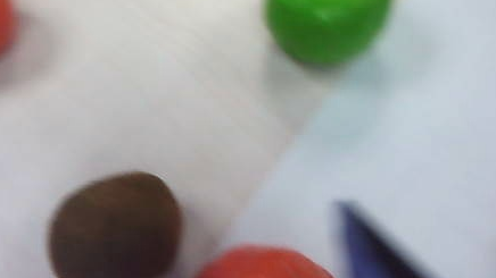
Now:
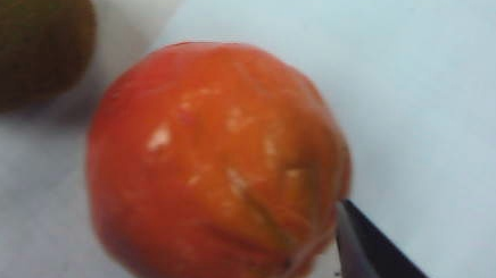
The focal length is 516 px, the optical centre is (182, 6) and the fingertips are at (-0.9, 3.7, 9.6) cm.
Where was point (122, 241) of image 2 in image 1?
out of view
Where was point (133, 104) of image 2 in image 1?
out of view
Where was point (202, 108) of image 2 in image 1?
out of view
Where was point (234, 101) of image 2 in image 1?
out of view
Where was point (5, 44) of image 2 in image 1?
[127, 240]
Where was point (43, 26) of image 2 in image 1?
[152, 228]
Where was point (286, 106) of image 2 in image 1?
out of view
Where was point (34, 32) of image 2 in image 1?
[146, 232]
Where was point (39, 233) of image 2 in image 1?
out of view
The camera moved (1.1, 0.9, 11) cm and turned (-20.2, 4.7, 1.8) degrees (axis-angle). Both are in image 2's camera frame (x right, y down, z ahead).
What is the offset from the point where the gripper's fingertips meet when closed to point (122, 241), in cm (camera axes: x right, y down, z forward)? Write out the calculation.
Same point in image 1: out of view, so can't triangulate
Depth by eye ≈ 12.8 cm
Right of the camera = (x − centre x) × depth ÷ focal length = (122 − 182) × 12.8 ÷ 516 = -1.5 cm
Down from the camera = (y − centre y) × depth ÷ focal length = (241 − 6) × 12.8 ÷ 516 = 5.8 cm
From the fingertips = (right, down, depth) − fingertips = (-1.5, 5.8, 12.8) − (-0.9, 3.7, 9.6) = (-0.6, 2.1, 3.2) cm
Between the fingers? no
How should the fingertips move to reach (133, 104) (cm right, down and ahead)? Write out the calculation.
Same point in image 1: out of view, so can't triangulate
Depth by eye ≈ 13.8 cm
Right of the camera = (x − centre x) × depth ÷ focal length = (133 − 182) × 13.8 ÷ 516 = -1.3 cm
Down from the camera = (y − centre y) × depth ÷ focal length = (104 − 6) × 13.8 ÷ 516 = 2.6 cm
From the fingertips = (right, down, depth) − fingertips = (-1.3, 2.6, 13.8) − (-0.9, 3.7, 9.6) = (-0.4, -1.1, 4.2) cm
Between the fingers? no
